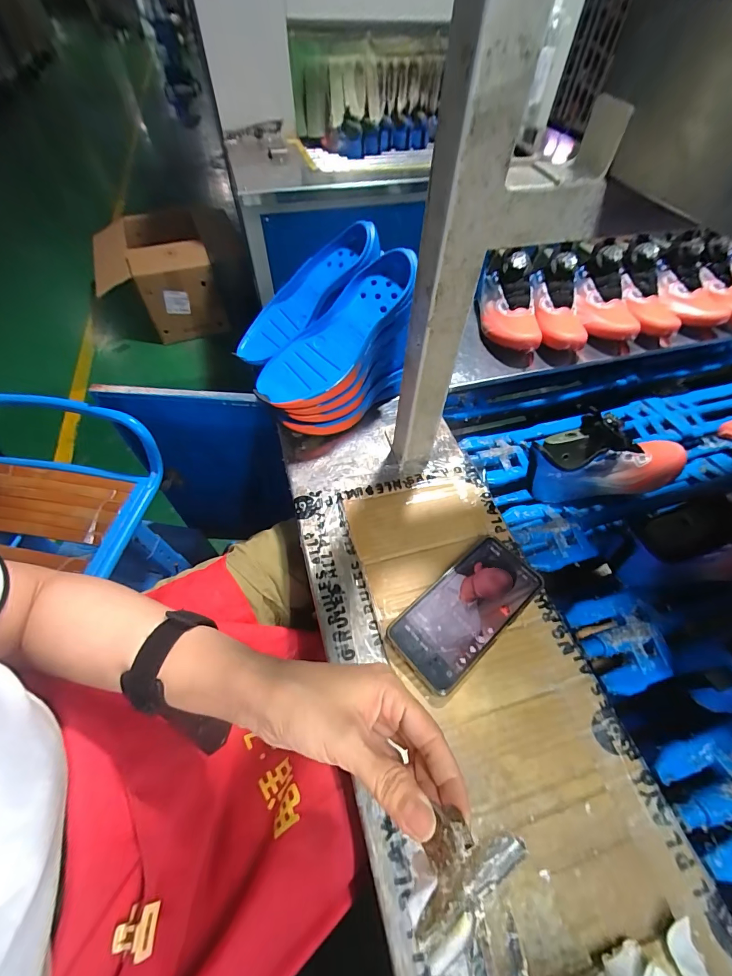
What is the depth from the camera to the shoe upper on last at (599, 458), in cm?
51.0
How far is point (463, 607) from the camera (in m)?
0.37
